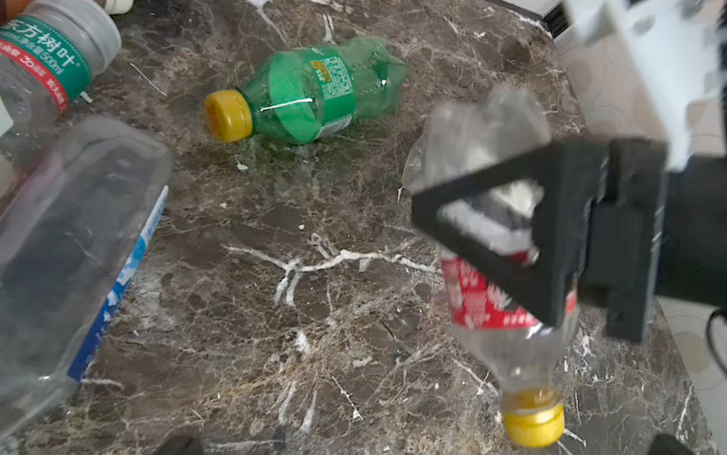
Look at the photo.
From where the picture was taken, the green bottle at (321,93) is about 30.7cm away.
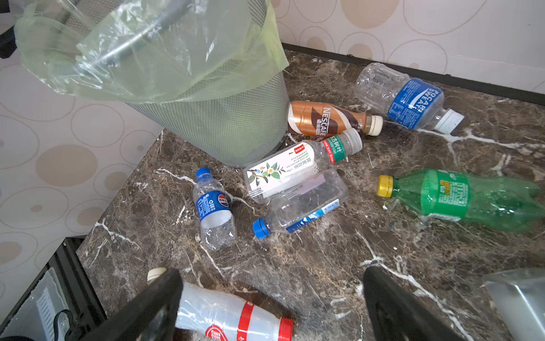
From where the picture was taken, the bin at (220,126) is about 27.3cm away.
